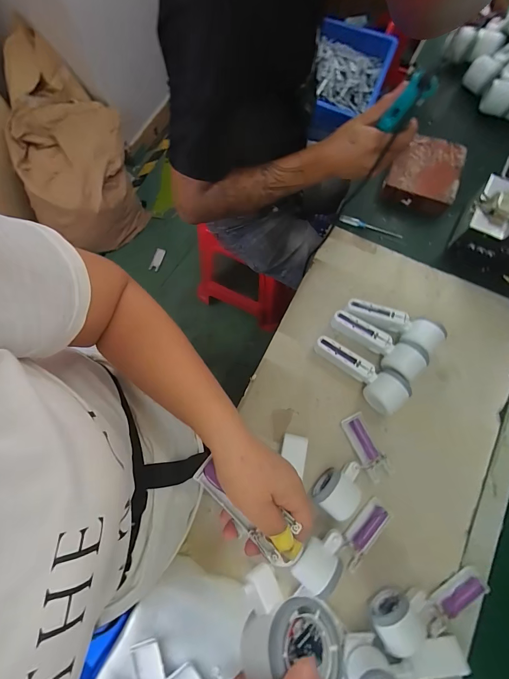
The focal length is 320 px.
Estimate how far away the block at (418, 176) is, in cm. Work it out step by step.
Edges: (438, 138), (416, 213)
Real size: about 15.9 cm
Apparent size = sqrt((438 - 416)^2 + (213 - 138)^2) = 78 px
Depth = focal length * real size / apparent size = 320 * 15.9 / 78 = 65.2 cm
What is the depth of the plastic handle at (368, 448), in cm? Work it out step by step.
Edges: (343, 419), (380, 481)
Real size: about 11.6 cm
Apparent size = sqrt((380 - 343)^2 + (481 - 419)^2) = 72 px
Depth = focal length * real size / apparent size = 320 * 11.6 / 72 = 51.6 cm
